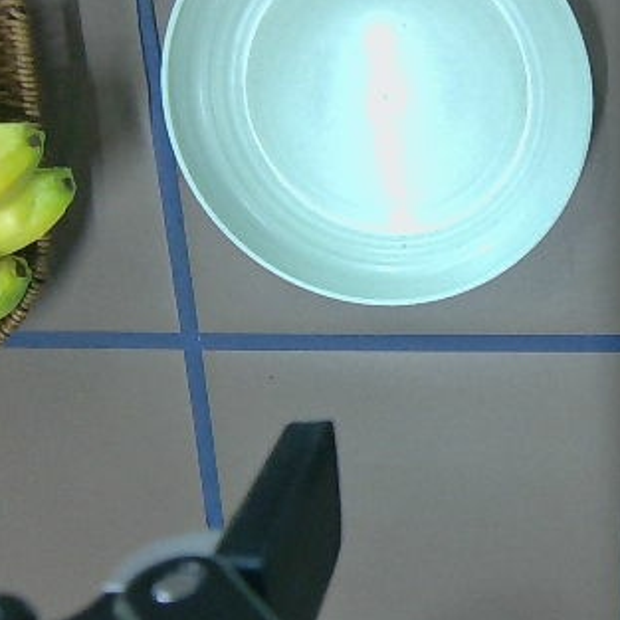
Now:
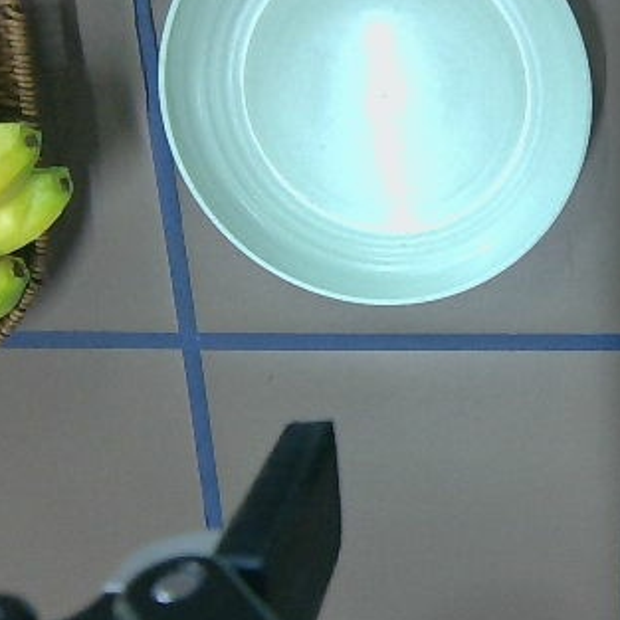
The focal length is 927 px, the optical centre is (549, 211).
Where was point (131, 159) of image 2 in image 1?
[134, 160]
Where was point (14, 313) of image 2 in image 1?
[16, 313]
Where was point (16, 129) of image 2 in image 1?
[20, 129]
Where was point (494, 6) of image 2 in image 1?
[495, 8]
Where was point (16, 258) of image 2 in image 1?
[19, 258]
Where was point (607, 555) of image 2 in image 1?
[606, 556]
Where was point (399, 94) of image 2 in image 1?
[400, 95]
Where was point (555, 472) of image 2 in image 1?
[555, 472]
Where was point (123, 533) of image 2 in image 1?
[124, 533]
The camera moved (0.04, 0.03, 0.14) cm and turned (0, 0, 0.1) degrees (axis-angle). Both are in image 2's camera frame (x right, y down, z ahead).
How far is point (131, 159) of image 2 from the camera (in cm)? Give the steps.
Same point in image 1: (134, 160)
Lens distortion: small
With the camera's turn undone = (134, 160) rotated by (0, 0, -0.1) degrees = (134, 161)
Parallax in x = 134 - 131 = 3 px, too small to triangulate
Estimated depth ~ 46.1 cm
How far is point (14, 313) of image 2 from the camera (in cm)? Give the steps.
Same point in image 1: (16, 313)
Lens distortion: small
With the camera's turn undone = (16, 313) rotated by (0, 0, -0.1) degrees = (16, 314)
Parallax in x = 16 - 14 = 2 px, too small to triangulate
Estimated depth ~ 45.4 cm
